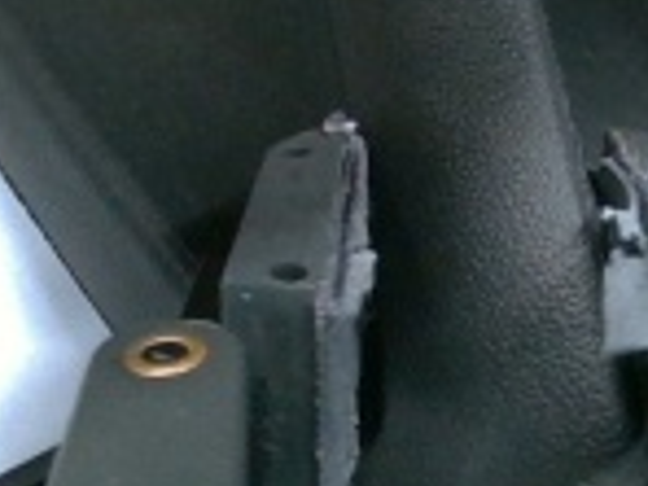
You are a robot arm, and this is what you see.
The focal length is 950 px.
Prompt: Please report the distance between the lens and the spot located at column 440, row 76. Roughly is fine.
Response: 0.09 meters

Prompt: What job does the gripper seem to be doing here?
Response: Unclear, possibly handling a dark item

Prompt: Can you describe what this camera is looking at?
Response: It is a blurry close-up of mostly black and dark grey things. A dark block with holes in its top and a rough edge stands near the middle, next to a rounded piece with a brass-coloured ring. Behind them is a dark, partly grainy surface, and a bright pale patch shows at the left edge.

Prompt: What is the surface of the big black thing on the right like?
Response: It has a fine, pebbled grain that looks like leather.

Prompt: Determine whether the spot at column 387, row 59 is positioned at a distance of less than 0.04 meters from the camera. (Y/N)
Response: N

